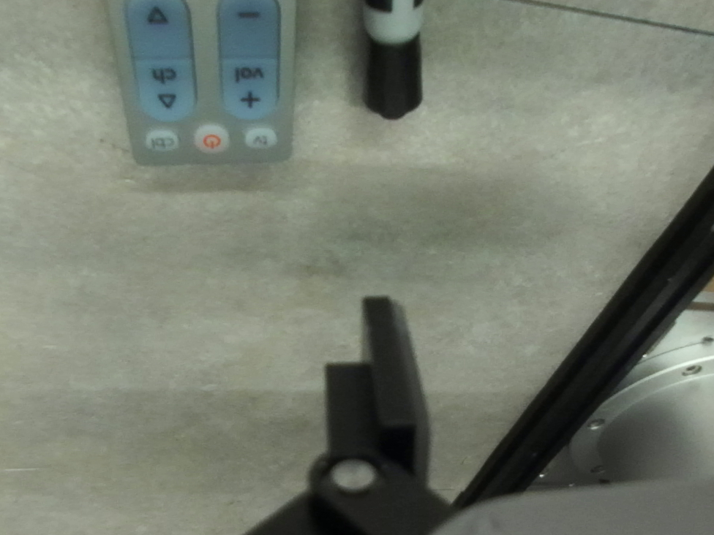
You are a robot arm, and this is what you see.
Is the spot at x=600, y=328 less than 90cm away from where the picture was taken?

yes

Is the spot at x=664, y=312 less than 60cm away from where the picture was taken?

yes

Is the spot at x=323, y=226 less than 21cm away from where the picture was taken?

no

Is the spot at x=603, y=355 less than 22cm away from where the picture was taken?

no

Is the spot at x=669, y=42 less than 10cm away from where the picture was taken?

no

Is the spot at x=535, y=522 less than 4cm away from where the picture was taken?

no

